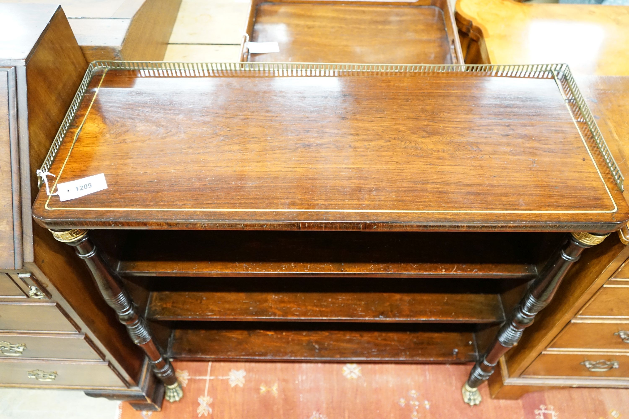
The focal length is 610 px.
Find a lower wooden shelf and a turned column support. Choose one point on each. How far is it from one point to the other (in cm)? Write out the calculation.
Lower wooden shelf: pixel (328, 306), depth ≈ 144.1 cm
Turned column support: pixel (528, 310), depth ≈ 127.9 cm
Gap in the image plane ≈ 41.6 cm
Depth gap = 144.1 - 127.9 = 16.2 cm
Distance = √(gap in the image plane² + depth gap²) = √(41.6² + 16.2²) = 44.6 cm
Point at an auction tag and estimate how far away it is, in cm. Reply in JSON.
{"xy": [81, 187], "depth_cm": 105.7}
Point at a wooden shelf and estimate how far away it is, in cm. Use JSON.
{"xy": [331, 252], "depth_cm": 128.5}
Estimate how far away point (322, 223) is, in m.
1.027
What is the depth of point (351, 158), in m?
1.103
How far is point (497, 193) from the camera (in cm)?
105.5
